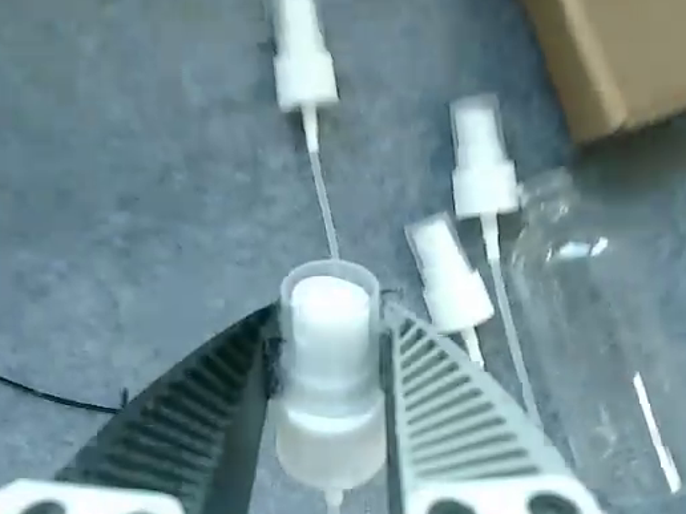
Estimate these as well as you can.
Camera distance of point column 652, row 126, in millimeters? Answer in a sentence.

From the lens, point column 652, row 126 is about 225 mm away.

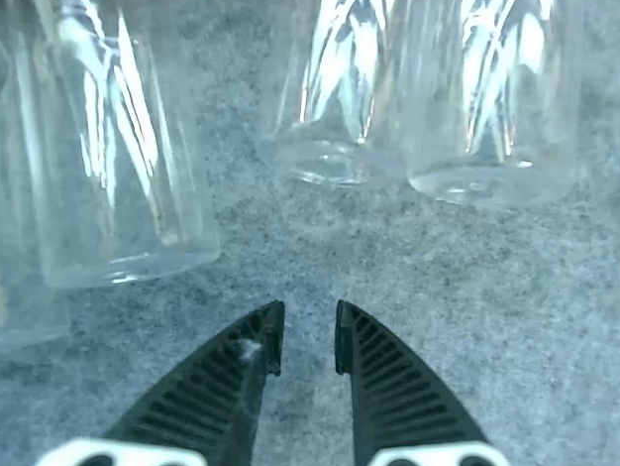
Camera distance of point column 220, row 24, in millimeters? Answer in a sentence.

From the lens, point column 220, row 24 is about 145 mm away.

